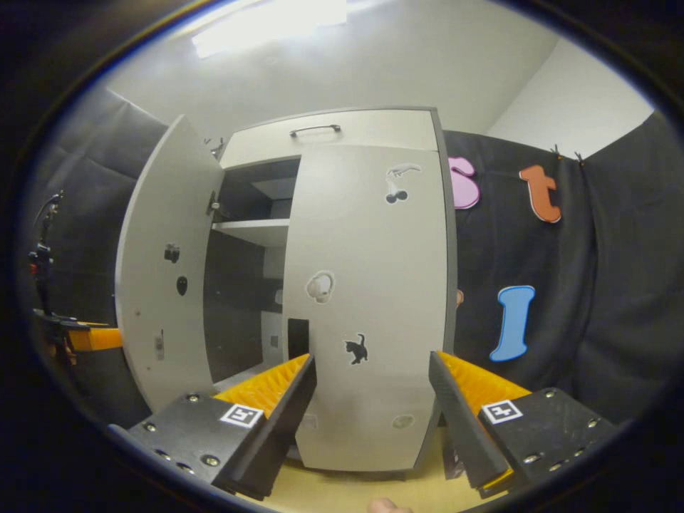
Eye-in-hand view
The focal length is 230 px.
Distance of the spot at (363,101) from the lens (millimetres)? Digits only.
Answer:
1482
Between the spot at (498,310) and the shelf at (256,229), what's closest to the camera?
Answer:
shelf at (256,229)
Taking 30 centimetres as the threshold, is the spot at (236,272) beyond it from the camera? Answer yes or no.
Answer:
Yes
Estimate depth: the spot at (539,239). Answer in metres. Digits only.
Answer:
0.605
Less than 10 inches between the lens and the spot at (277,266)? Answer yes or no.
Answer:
No
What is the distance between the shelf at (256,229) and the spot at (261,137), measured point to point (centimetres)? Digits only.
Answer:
26.2
